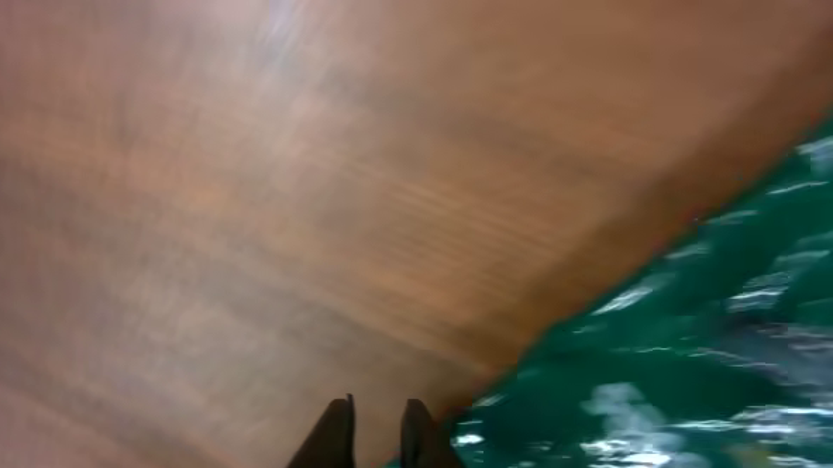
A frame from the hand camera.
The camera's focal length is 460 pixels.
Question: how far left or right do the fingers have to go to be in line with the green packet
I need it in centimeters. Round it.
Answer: 6 cm to the right.

